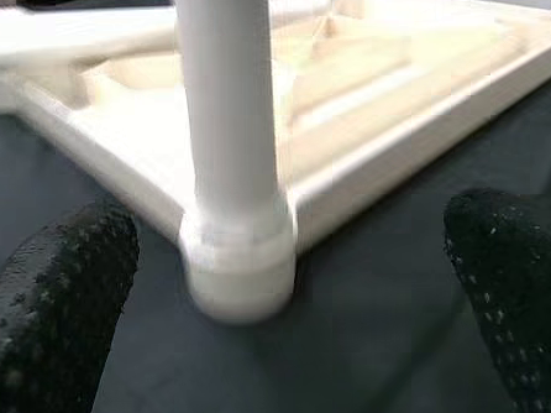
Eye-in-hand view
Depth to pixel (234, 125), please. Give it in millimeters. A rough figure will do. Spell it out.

One hundred forty-nine millimetres

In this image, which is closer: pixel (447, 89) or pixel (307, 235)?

Pixel (307, 235)

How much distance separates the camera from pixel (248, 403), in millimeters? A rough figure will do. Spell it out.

One hundred sixty-nine millimetres

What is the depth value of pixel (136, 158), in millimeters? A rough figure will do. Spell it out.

Two hundred twenty-six millimetres

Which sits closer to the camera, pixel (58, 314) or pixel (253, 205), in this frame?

Pixel (58, 314)

